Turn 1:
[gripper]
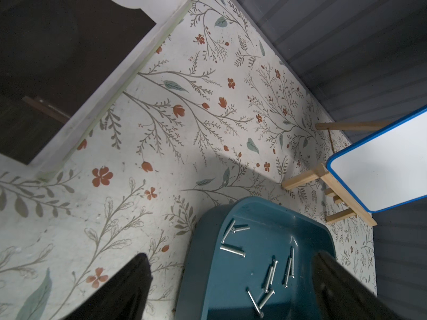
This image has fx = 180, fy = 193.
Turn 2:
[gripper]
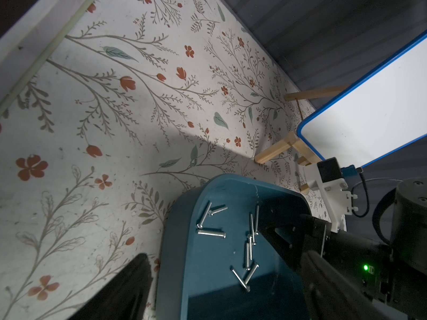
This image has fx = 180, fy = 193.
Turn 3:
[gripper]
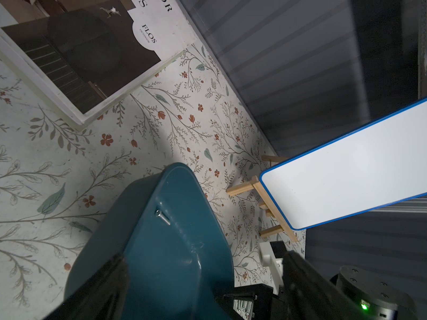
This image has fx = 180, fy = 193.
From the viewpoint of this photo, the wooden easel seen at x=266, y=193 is 0.381 m away.
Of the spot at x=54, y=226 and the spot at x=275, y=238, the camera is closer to the spot at x=54, y=226.
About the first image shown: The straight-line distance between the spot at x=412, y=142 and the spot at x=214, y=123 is 0.261 m.
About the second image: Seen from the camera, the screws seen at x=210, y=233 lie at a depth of 0.218 m.
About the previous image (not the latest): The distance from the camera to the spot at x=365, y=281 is 0.166 m.
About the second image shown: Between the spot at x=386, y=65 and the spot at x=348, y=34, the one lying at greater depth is the spot at x=348, y=34.
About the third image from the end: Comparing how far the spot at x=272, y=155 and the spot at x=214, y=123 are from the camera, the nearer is the spot at x=214, y=123.
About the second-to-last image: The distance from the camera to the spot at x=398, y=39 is 0.377 m.
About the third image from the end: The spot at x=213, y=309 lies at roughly 0.205 m from the camera.
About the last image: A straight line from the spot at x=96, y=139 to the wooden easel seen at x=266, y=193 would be 0.318 m long.
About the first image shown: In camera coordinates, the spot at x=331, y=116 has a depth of 0.541 m.
